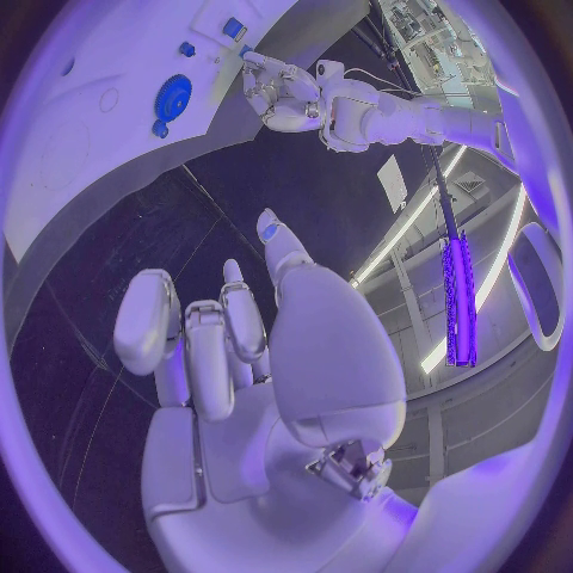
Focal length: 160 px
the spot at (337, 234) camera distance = 1036 mm
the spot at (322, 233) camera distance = 1019 mm
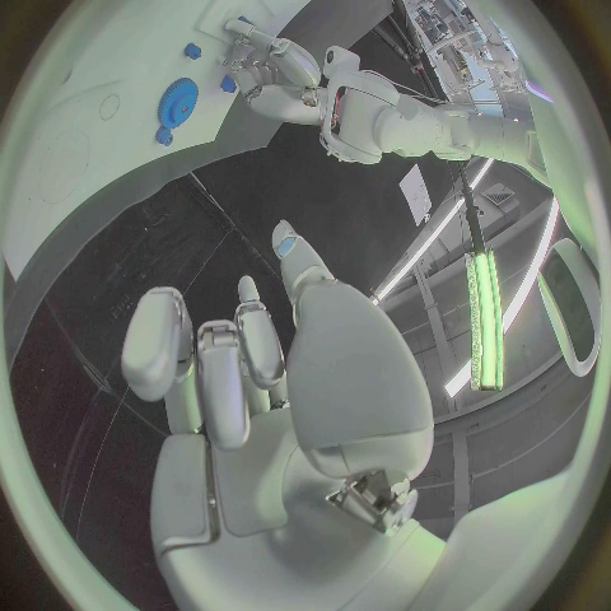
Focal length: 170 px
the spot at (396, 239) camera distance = 1064 mm
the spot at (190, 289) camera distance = 648 mm
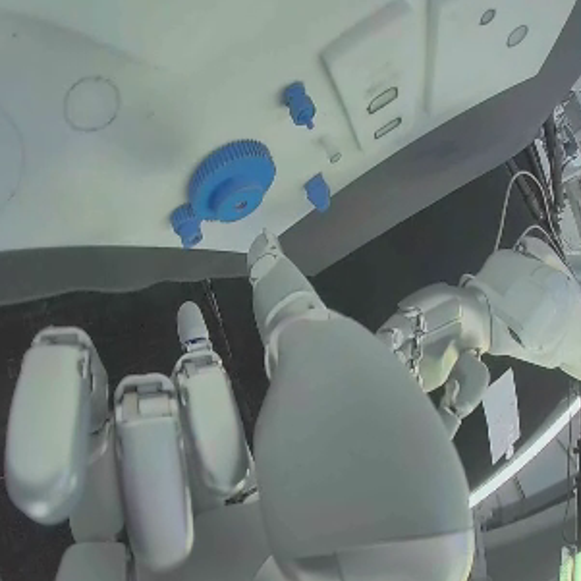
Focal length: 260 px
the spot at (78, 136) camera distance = 84 mm
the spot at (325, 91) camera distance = 146 mm
